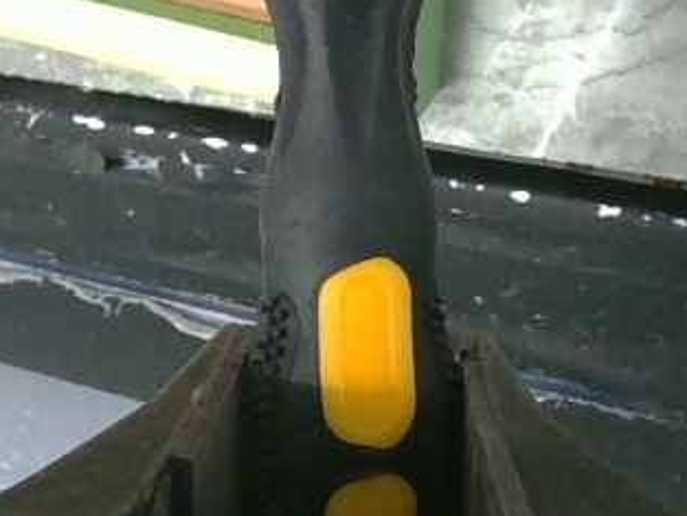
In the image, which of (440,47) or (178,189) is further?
(178,189)

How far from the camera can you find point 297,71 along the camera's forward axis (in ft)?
0.369

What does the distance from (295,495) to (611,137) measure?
11.9cm

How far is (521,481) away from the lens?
83mm

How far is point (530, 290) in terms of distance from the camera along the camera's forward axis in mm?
238

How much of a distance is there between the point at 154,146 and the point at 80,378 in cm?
12.1

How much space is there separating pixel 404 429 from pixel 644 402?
0.146m

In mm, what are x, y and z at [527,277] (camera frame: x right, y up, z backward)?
(46, -5, -236)

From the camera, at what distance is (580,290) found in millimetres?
231

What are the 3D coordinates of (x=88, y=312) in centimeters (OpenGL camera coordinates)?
(-8.3, -1.8, -31.9)

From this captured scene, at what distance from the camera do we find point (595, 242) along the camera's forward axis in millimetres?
220

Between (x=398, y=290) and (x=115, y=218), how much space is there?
7.49 inches

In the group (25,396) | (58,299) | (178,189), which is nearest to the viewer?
(178,189)

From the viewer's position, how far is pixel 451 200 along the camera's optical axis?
0.755 ft

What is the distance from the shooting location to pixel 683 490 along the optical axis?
0.836 ft

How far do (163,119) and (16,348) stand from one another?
139 mm

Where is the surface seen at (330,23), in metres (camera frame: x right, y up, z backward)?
(-0.001, 0.027, -0.109)

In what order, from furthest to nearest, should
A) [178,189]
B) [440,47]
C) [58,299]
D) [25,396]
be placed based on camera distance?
[25,396] > [58,299] > [178,189] > [440,47]

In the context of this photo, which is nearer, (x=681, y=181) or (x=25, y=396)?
(x=681, y=181)

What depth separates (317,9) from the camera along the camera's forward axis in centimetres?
10.9

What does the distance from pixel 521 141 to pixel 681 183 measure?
0.037 m

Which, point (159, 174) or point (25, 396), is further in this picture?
point (25, 396)

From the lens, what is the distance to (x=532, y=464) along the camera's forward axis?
8.8cm
